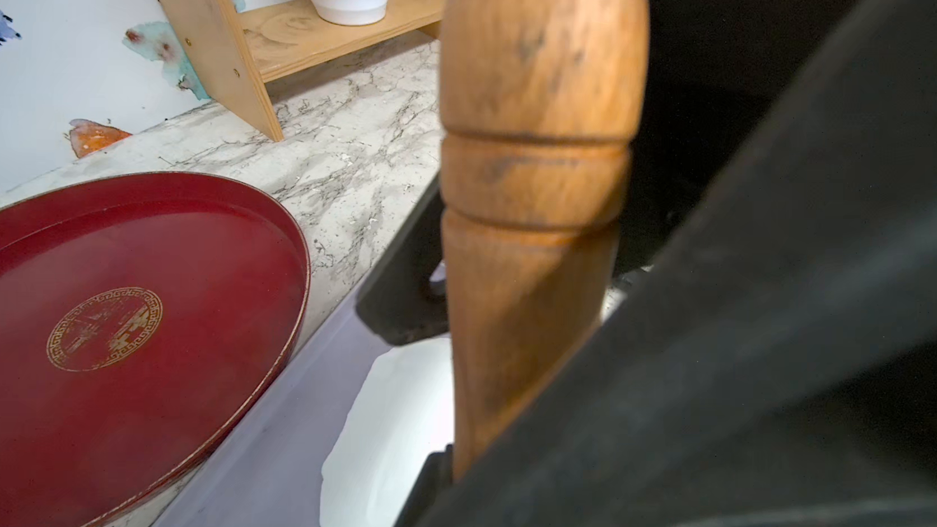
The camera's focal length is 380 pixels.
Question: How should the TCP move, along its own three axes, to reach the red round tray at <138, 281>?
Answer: left: 31.3cm, then down: 7.3cm, then forward: 21.4cm

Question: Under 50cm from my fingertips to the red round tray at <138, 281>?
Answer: yes

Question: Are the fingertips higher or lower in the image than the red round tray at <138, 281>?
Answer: lower

